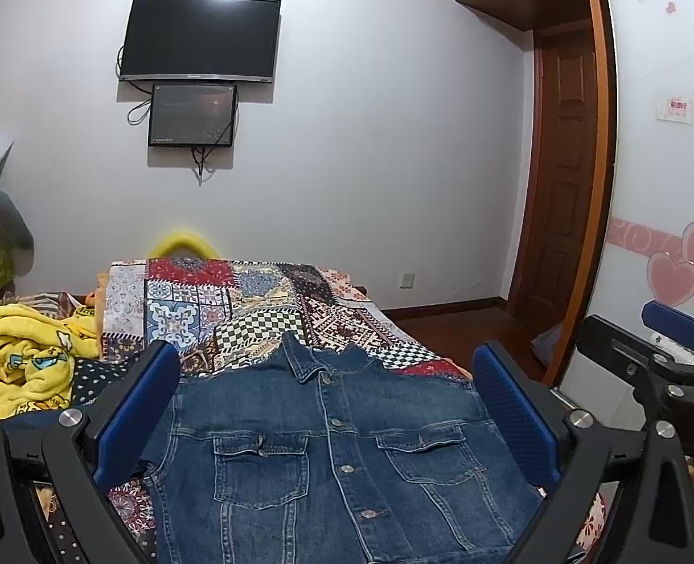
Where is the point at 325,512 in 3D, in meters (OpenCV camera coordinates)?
(-0.018, 0.244, 0.310)

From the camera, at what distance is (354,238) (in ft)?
6.125

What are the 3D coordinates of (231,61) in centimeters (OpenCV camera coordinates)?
(-50.0, -95.7, 125.1)

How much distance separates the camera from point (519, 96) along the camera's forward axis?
6.389 feet

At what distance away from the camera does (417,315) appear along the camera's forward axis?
87.36 inches

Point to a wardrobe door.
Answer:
(689, 196)

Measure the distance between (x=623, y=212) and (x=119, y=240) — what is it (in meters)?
2.153

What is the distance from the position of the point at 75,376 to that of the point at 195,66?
133.7 cm

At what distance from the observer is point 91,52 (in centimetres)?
101.6

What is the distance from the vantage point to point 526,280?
2204mm

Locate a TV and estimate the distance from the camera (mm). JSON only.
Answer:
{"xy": [200, 40], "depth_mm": 1159}

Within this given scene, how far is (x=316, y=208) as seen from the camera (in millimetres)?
1726

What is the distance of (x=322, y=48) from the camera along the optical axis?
142.4cm

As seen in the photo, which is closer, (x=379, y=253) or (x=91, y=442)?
(x=91, y=442)

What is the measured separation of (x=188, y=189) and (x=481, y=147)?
1.712 m

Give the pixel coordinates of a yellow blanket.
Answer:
(23, 362)

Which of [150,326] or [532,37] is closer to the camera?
[150,326]

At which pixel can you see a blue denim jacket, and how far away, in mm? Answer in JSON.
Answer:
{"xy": [325, 470], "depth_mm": 397}

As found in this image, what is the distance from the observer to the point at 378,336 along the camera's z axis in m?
0.866

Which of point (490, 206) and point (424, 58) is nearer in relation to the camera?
point (424, 58)

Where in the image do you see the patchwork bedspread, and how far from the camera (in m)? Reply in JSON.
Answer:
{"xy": [234, 305], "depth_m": 0.841}

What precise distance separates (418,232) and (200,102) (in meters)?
1.365
